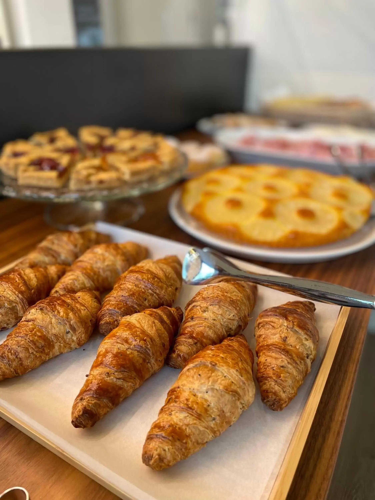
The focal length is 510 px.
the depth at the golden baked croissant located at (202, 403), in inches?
16.5
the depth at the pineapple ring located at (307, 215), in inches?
26.6
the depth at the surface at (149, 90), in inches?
43.1
